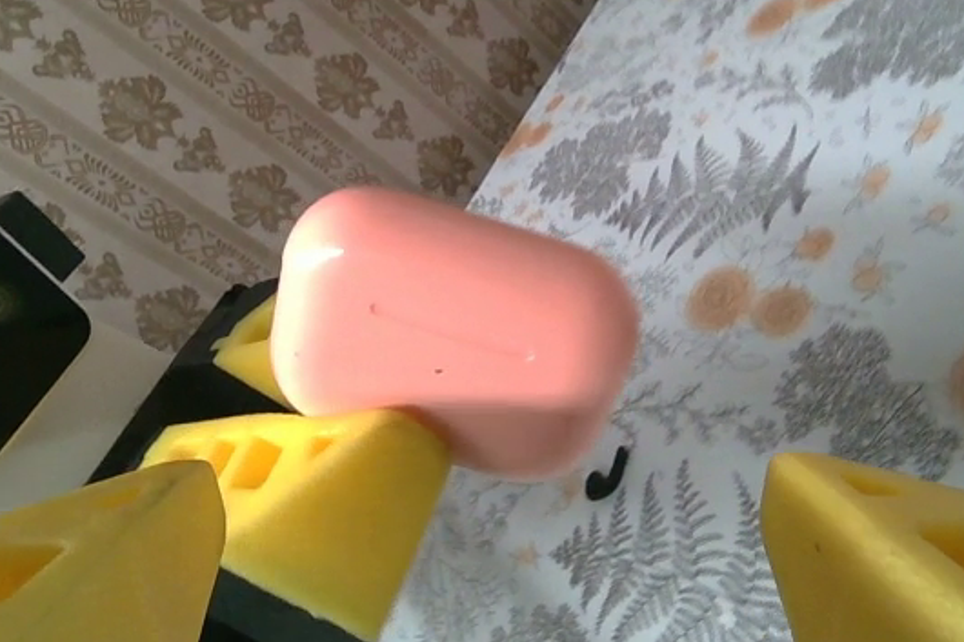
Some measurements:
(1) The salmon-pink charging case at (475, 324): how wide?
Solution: roughly 0.033 meters
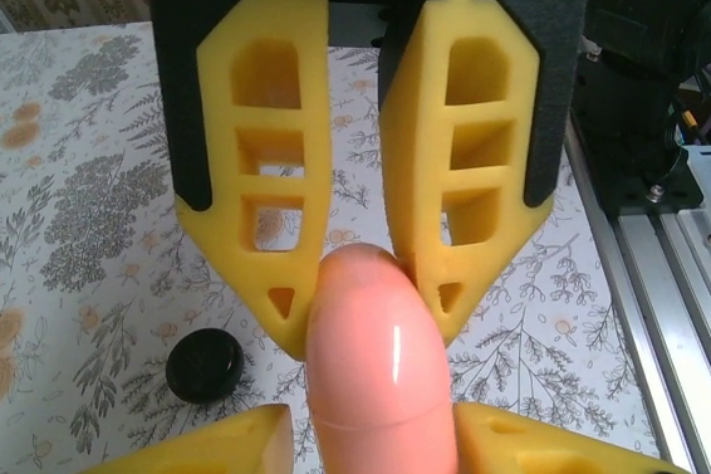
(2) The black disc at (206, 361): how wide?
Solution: roughly 0.049 meters
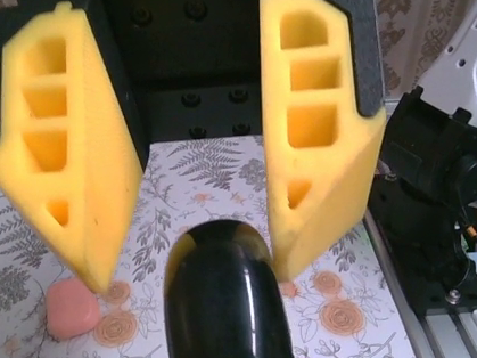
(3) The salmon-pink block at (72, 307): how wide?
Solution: roughly 0.043 meters
